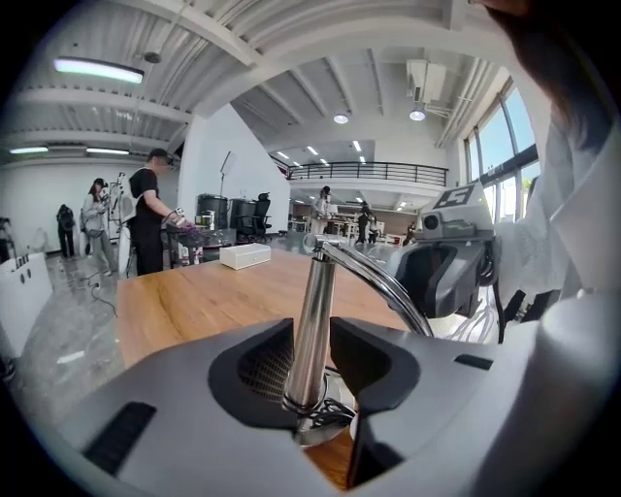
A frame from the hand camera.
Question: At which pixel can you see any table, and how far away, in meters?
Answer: column 209, row 299, 0.39 metres

